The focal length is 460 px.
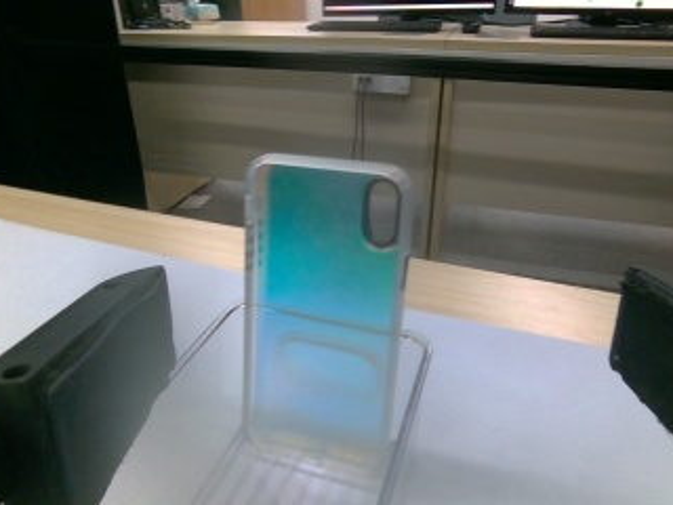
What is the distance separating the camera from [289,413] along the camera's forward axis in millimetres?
242

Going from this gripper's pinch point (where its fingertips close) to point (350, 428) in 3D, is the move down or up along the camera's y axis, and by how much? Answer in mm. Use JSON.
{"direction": "down", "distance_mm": 83}

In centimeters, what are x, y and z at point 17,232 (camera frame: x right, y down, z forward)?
(-30.9, -1.9, 45.0)

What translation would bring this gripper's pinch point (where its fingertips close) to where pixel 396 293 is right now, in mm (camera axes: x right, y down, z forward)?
(14, 11, 86)

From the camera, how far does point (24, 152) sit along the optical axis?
4.203ft

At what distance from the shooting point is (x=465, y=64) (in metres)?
0.890

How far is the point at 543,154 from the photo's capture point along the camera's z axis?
4.276 ft

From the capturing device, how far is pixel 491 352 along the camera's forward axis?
0.957 feet

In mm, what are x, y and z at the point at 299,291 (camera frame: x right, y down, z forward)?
(-17, 18, 211)

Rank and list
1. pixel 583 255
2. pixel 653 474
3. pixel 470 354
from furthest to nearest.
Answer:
pixel 583 255 > pixel 470 354 > pixel 653 474

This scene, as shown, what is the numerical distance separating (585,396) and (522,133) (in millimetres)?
1181

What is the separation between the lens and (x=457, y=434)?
24.0 cm

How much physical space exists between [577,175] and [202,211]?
1.512m

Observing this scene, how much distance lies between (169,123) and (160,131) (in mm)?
52

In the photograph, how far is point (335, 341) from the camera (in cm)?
21.6

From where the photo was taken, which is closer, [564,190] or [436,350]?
[436,350]

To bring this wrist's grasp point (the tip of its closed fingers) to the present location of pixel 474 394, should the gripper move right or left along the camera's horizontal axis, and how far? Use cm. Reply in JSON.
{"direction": "right", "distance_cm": 6.8}

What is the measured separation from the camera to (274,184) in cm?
19.6

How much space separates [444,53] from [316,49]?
0.278 m

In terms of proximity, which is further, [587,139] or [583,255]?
[583,255]

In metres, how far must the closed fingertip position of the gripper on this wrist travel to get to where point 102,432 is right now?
0.067

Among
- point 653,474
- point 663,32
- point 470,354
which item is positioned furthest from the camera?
point 663,32

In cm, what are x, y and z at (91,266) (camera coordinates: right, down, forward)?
(-20.7, 1.2, 39.2)

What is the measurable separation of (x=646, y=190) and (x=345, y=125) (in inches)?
35.21

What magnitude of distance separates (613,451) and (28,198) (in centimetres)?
65.2

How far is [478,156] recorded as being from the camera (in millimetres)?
1367

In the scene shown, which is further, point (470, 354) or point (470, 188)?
point (470, 188)
